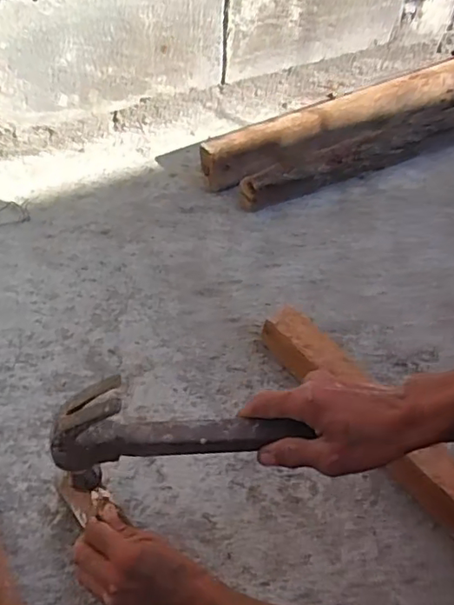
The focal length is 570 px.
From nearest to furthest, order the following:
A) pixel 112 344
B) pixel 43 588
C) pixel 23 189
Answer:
pixel 43 588
pixel 112 344
pixel 23 189

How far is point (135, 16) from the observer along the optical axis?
0.88 m

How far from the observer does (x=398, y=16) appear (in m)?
1.12

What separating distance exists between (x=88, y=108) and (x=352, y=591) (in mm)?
810

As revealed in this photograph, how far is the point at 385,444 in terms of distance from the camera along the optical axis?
1.271ft

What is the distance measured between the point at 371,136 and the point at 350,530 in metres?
0.64

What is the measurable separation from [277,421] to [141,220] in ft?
1.71

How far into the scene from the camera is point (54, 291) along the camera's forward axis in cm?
77.1

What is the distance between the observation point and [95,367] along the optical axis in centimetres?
69.9

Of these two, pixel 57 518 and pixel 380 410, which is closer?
pixel 380 410

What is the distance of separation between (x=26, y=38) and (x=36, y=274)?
1.121 feet

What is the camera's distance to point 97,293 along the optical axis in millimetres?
769

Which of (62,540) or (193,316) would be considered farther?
(193,316)

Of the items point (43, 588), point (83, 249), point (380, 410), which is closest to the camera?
point (380, 410)

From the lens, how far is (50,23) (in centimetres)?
83.0

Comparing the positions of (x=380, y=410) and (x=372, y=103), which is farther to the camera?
(x=372, y=103)

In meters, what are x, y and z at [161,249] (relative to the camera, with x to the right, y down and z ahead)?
(-0.095, -0.076, 0.832)

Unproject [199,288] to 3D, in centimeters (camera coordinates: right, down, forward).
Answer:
(-3.8, -1.9, 78.7)

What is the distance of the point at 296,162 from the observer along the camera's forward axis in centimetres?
90.1

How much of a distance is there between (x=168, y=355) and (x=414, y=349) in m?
0.32

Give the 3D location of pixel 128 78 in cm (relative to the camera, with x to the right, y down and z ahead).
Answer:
(-16.1, -36.6, 94.7)

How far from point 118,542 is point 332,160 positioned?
26.46 inches

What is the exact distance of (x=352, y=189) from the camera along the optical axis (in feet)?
3.07
